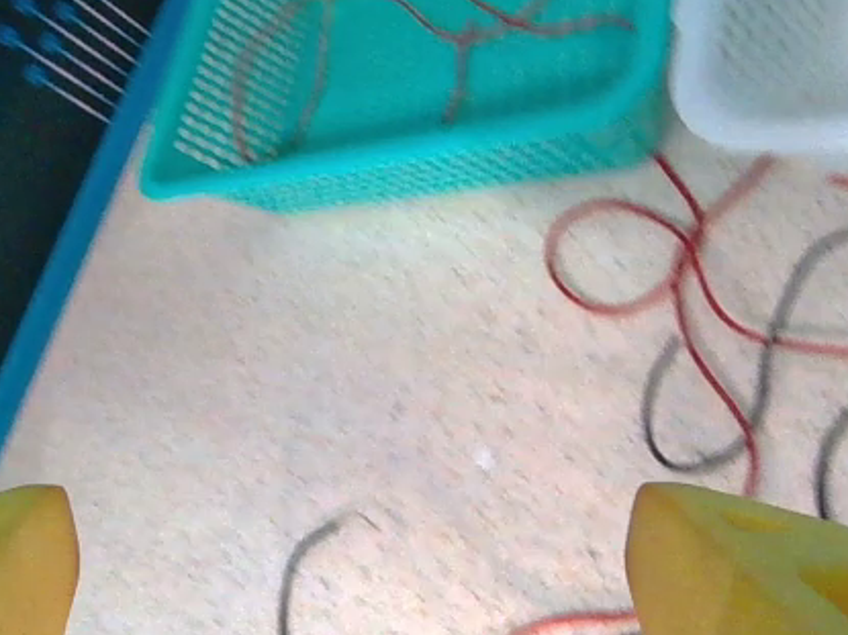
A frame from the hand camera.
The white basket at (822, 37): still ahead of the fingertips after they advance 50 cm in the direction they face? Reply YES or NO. NO.
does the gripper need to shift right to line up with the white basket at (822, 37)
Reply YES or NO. YES.
